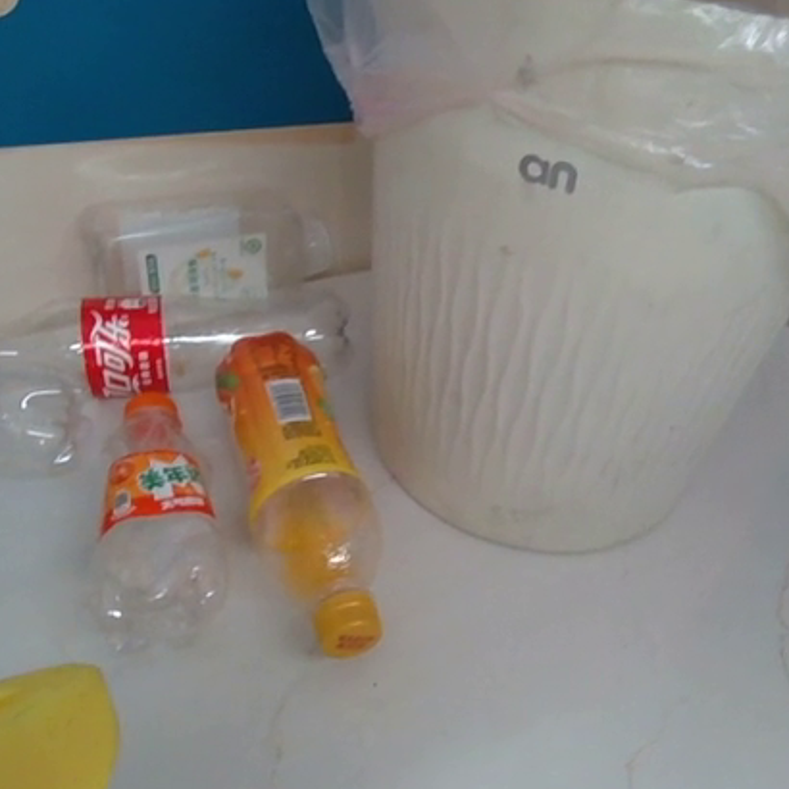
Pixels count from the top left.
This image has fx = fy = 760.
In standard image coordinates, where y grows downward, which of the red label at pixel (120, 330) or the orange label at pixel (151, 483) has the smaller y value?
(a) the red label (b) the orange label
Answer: (a)
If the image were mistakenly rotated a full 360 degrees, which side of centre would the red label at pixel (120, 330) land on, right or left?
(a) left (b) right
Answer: (a)
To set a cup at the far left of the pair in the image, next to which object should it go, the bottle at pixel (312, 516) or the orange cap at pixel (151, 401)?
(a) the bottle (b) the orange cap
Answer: (b)
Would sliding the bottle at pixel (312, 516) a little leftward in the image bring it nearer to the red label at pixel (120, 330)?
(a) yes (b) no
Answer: (a)
